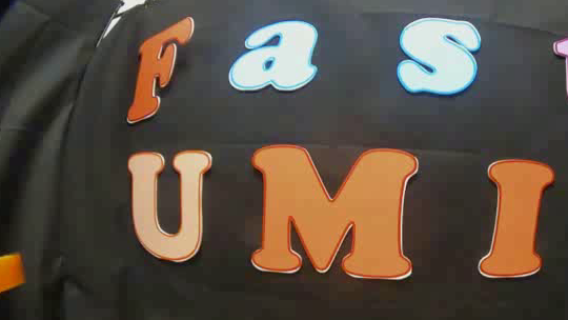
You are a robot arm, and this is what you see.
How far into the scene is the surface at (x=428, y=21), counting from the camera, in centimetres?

74.0 cm

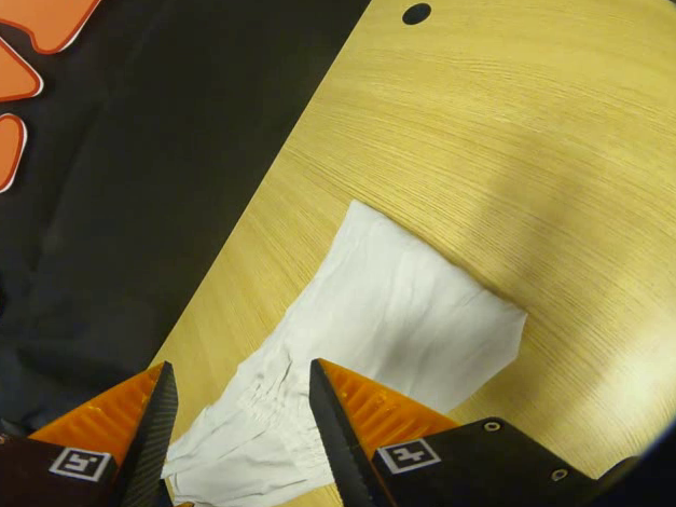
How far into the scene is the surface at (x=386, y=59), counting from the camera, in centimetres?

41.6 cm

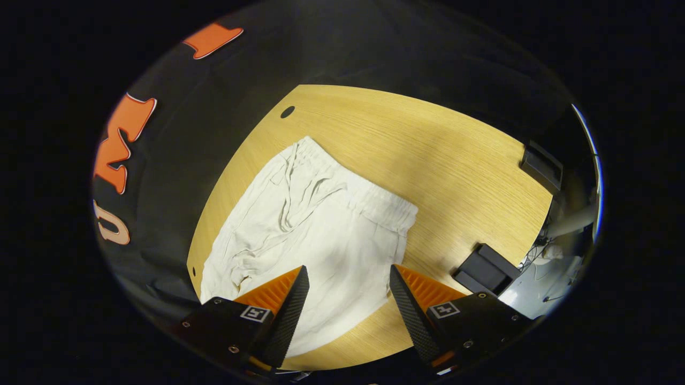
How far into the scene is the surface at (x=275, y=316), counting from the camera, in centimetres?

6.6 cm

